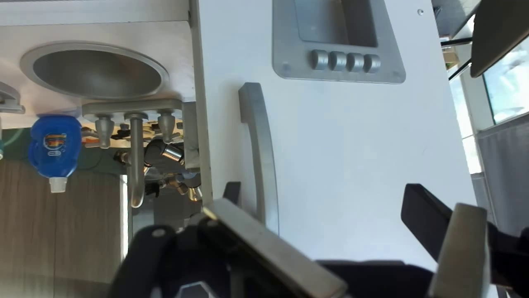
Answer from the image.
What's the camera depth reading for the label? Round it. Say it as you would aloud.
Forty-nine centimetres
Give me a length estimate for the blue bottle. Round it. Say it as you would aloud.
Eleven centimetres
